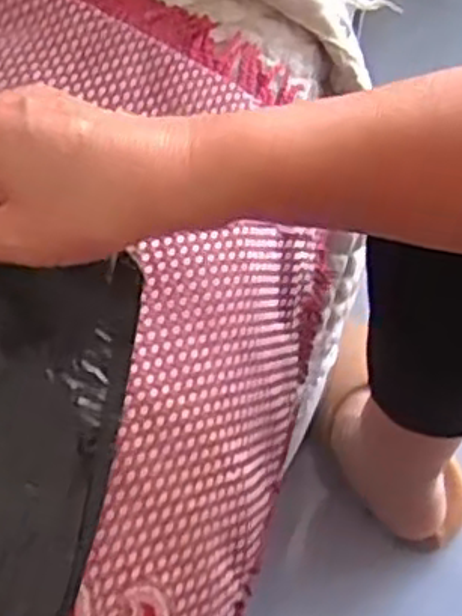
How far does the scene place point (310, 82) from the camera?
545 mm

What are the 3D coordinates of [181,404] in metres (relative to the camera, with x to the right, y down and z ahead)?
(-0.022, 0.044, 0.426)

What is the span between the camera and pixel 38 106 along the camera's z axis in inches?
14.12

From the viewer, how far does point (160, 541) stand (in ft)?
1.318

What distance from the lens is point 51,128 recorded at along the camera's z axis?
0.352 meters

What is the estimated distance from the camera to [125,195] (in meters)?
0.354

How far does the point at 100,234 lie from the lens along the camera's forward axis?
361 mm

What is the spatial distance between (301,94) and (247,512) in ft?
0.819

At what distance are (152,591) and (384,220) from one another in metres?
0.185

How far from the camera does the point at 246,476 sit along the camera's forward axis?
1.439ft

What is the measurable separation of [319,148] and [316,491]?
20.84 inches

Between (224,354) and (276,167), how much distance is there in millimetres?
120

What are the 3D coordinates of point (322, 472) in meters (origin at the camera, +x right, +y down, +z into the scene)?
(0.084, 0.148, 0.827)

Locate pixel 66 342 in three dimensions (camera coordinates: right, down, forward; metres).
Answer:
(-0.072, 0.015, 0.412)

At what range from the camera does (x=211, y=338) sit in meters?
0.444

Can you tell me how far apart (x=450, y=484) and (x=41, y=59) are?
1.694 ft

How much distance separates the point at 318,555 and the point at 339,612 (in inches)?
2.11

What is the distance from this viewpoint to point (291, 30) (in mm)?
542
